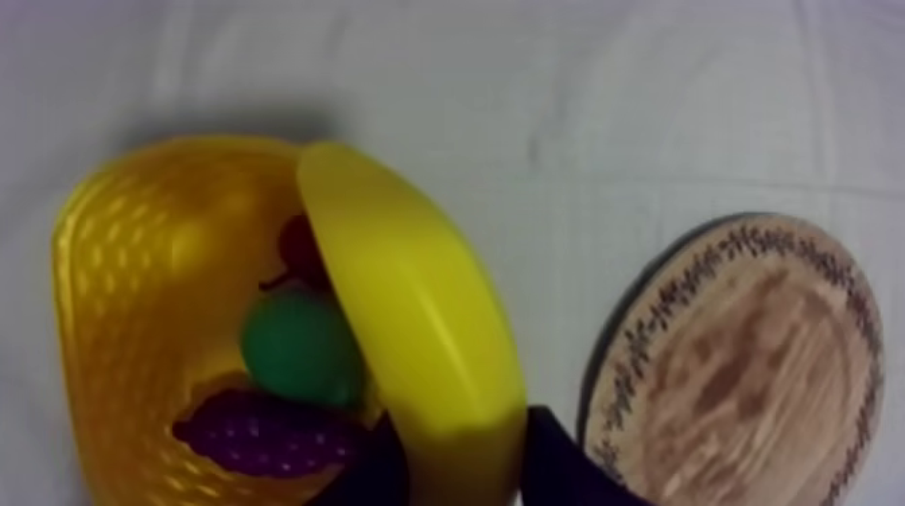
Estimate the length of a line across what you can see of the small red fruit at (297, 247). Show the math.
Physical size ~ 4.0 cm
Endpoints: (296, 278), (300, 215)
Size in pixels = sqrt((300 - 296)**2 + (278 - 215)**2) = 63 px
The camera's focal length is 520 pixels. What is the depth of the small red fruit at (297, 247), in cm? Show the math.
Depth = focal length * physical size / size in pixels = 520 * 4.0 / 63 = 33.0 cm
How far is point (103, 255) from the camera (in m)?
0.257
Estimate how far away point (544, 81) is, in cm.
35.6
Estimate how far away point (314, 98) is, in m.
0.349
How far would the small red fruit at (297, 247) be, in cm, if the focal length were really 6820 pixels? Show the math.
Depth = focal length * physical size / size in pixels = 6820 * 4.0 / 63 = 433.0 cm
